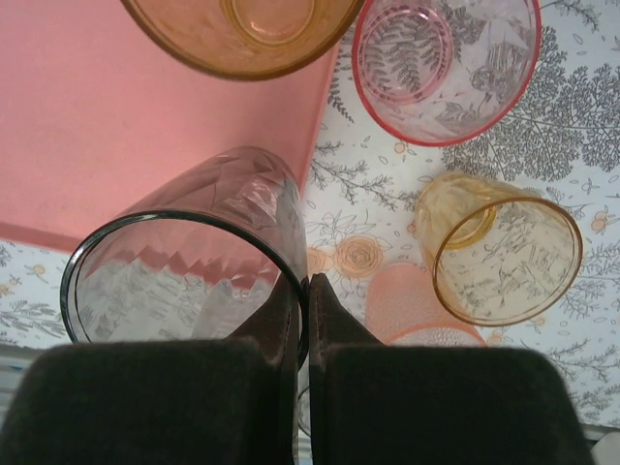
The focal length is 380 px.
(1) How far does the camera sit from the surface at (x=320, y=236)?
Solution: 0.31 m
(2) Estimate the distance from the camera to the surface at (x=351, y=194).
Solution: 0.29 m
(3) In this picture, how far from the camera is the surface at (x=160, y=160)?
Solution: 0.28 m
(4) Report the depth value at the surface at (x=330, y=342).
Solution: 0.08 m
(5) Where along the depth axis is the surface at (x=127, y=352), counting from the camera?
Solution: 0.04 m
